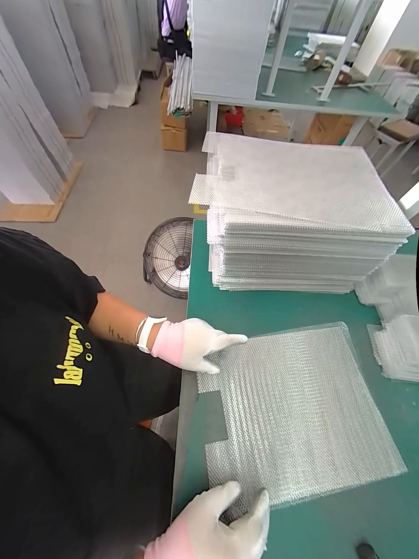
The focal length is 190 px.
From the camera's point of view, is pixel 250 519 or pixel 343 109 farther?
pixel 343 109

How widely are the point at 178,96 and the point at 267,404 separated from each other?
5.909 ft

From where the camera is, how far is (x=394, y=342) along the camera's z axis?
394 mm

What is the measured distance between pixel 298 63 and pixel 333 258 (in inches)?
76.91

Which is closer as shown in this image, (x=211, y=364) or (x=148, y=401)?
(x=211, y=364)

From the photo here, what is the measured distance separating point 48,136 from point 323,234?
2067mm

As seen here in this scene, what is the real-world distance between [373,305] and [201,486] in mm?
509

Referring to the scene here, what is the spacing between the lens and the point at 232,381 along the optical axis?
36.6cm

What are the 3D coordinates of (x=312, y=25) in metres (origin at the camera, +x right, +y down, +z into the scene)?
(0.899, -2.200, 1.807)

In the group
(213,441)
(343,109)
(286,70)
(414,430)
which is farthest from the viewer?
(286,70)

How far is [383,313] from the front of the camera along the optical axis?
0.457 metres

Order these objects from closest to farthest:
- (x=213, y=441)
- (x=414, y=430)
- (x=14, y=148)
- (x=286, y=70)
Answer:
(x=213, y=441) < (x=414, y=430) < (x=14, y=148) < (x=286, y=70)

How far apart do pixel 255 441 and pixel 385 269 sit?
0.468m

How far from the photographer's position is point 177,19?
159.3 centimetres

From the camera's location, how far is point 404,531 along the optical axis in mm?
292

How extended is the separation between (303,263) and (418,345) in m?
0.253

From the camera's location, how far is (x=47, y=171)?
1.508 meters

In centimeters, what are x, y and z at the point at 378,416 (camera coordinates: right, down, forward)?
(30.6, 25.0, 34.8)

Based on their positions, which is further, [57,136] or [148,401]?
[57,136]

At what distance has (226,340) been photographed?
0.336m

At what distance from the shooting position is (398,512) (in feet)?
0.994

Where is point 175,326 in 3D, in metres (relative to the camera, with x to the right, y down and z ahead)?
(-0.065, 0.090, 0.358)

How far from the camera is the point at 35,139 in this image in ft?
4.606
